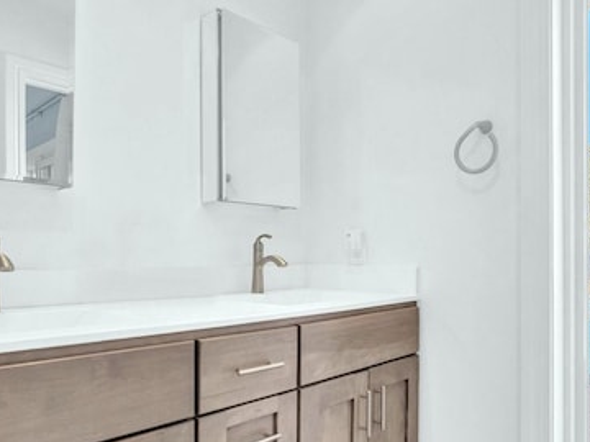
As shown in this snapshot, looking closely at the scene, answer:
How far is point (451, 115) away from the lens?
73.9 inches

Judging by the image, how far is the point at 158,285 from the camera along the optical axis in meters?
1.78

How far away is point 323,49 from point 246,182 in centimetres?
72

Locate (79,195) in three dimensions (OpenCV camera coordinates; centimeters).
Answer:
(-64, -7, 162)

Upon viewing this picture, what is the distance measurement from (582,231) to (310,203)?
1070 millimetres

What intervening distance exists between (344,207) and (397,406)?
819 mm

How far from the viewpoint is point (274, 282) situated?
2.16 metres

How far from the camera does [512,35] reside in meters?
1.75

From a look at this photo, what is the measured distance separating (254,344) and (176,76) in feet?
3.40

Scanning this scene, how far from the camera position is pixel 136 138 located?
1.76 meters

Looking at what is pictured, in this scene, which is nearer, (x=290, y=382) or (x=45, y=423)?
(x=45, y=423)

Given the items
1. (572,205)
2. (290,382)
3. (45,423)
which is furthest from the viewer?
(572,205)

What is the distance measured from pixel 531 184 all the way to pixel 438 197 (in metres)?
0.33

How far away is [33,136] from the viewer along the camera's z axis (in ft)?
4.92

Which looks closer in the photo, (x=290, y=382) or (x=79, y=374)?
(x=79, y=374)

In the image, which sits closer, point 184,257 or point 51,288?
point 51,288

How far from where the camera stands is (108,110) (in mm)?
1699

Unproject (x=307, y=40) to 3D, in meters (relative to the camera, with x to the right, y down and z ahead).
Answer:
(0.06, -0.78, 2.39)

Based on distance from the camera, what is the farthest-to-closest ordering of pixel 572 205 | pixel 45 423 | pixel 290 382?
pixel 572 205
pixel 290 382
pixel 45 423

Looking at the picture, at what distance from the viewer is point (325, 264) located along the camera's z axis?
2.23m

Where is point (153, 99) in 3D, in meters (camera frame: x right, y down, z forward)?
(-0.47, -0.40, 1.82)

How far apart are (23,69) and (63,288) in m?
0.61

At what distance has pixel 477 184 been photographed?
5.86 ft
